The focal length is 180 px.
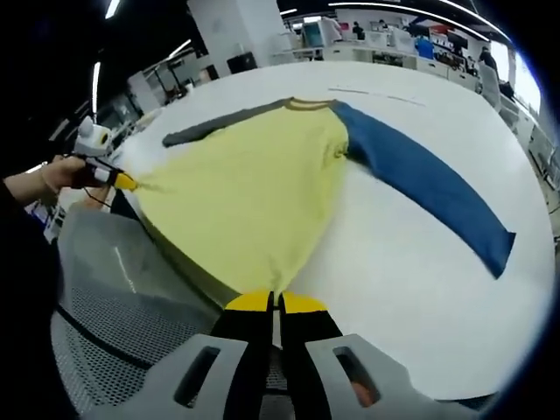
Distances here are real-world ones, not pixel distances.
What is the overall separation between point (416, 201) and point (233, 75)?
1.507 meters

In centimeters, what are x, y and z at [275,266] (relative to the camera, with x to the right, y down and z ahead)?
(-0.1, 4.5, 14.5)

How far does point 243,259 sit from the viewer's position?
158mm

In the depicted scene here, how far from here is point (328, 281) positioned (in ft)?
0.517

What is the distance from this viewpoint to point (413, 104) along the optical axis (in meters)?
0.315

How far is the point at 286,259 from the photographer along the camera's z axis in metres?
0.148

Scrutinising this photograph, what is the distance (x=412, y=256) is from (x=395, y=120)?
0.289 metres

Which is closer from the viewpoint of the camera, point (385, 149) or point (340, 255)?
point (340, 255)

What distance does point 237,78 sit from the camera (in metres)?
0.962

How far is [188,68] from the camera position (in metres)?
3.866

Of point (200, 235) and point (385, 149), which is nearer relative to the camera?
point (200, 235)

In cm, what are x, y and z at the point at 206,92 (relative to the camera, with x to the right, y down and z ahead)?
(-44.8, -76.3, 95.3)

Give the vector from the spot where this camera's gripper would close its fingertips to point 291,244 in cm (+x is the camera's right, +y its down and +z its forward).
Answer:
(0.1, -2.7, 2.9)

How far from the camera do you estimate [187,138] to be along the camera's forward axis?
0.472 metres

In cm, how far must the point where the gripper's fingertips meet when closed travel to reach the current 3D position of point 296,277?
4.1

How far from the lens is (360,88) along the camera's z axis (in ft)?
1.363

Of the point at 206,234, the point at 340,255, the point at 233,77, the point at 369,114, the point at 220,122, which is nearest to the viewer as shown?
the point at 340,255

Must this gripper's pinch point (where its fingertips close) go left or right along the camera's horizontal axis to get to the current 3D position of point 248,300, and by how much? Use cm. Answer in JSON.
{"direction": "left", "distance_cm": 2.7}

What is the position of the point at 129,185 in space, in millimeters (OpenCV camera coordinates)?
(-300, -53, 287)

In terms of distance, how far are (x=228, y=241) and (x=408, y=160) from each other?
26.3 cm

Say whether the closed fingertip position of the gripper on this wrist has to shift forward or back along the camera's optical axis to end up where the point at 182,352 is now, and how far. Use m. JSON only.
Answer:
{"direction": "back", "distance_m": 0.082}

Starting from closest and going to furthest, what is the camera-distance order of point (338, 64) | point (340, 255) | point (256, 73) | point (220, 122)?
point (340, 255) < point (220, 122) < point (338, 64) < point (256, 73)

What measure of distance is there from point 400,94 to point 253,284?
584mm

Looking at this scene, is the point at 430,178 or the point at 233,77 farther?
the point at 233,77

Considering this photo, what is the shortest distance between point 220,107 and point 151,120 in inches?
36.02

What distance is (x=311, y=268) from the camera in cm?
17.0

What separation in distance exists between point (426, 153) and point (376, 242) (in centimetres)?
19.0
